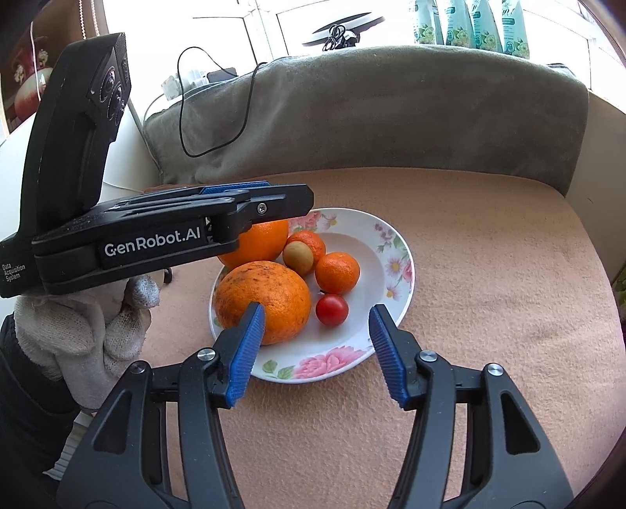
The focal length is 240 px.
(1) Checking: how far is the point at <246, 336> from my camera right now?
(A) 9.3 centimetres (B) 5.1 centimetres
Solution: (A) 9.3 centimetres
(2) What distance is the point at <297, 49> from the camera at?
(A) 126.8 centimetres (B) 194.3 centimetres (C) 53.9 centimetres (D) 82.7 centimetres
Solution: (D) 82.7 centimetres
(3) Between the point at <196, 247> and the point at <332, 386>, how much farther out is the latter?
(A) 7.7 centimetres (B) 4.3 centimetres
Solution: (A) 7.7 centimetres
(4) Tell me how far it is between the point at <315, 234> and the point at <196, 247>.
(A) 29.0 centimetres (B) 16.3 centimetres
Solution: (B) 16.3 centimetres
